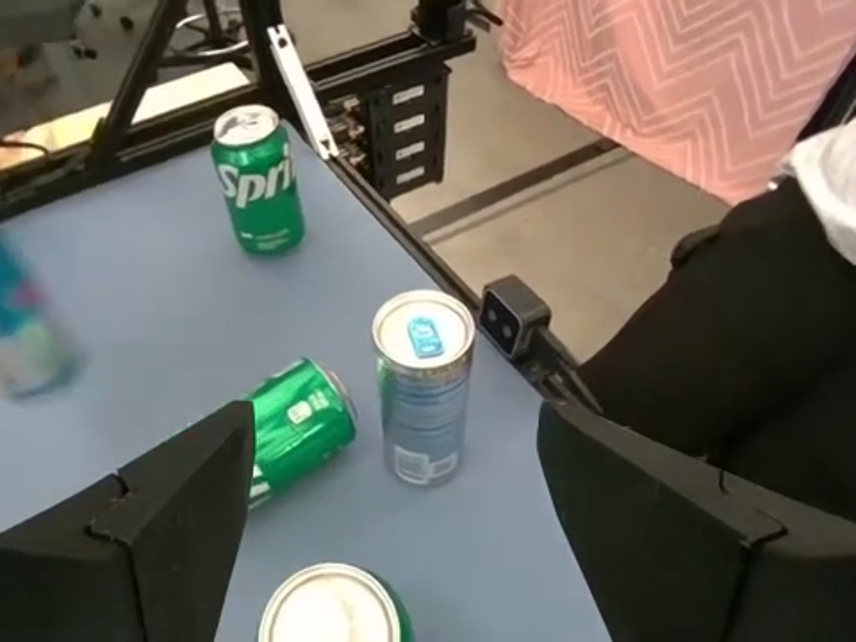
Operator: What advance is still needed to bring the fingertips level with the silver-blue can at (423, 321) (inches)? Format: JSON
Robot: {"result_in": 7.6}
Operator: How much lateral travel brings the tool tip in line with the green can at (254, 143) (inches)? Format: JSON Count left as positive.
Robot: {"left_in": 3.3}
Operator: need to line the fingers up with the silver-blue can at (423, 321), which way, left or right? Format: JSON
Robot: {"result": "right"}
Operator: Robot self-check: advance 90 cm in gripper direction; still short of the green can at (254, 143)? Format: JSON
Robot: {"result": false}
